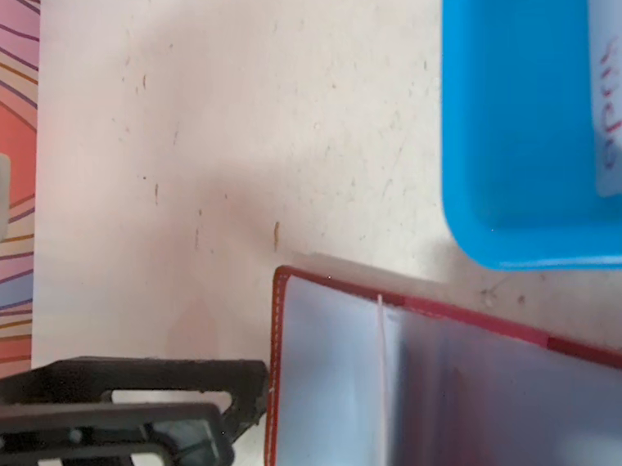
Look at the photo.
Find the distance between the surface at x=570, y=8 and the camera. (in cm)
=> Approx. 9.4 centimeters
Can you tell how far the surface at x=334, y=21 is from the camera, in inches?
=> Approx. 6.9 inches
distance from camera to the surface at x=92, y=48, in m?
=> Approx. 0.408 meters
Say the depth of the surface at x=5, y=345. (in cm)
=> Approx. 60.4 centimeters
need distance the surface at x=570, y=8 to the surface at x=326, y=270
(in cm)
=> Approx. 10.4 centimeters
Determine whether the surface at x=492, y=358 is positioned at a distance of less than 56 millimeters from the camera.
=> No
